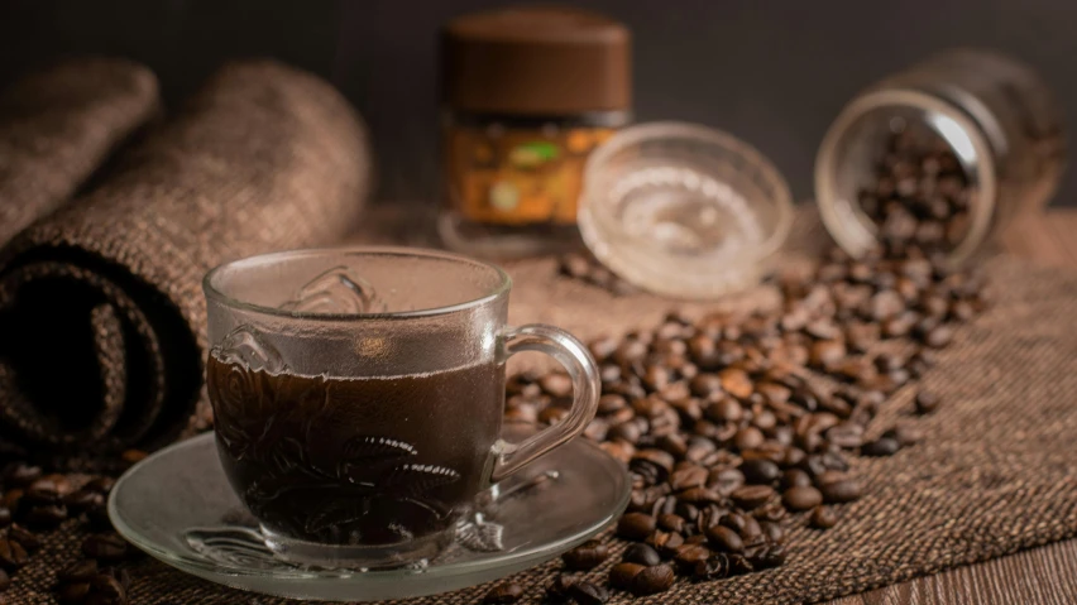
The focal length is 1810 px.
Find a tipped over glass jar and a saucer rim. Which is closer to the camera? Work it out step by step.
Tipped over glass jar: at (939, 155), depth ~ 74.7 cm
Saucer rim: at (369, 577), depth ~ 45.4 cm
Depths: 45.4 < 74.7
Answer: saucer rim
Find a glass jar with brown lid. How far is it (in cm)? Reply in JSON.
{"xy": [525, 123], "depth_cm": 73.2}
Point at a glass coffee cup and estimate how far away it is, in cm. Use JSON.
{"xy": [371, 395], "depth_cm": 45.9}
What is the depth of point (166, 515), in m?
0.481
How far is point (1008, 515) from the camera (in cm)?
51.6
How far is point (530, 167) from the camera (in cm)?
73.7
